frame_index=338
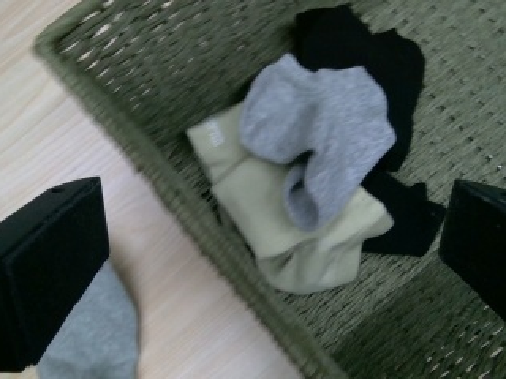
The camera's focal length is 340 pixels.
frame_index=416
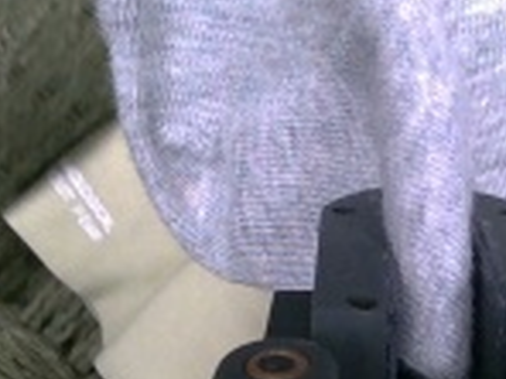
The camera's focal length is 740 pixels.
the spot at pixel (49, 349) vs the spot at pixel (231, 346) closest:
the spot at pixel (231, 346)
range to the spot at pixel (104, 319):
0.192 meters
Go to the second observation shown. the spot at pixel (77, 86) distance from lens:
0.212 meters
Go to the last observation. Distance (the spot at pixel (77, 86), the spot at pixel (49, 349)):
0.071 meters
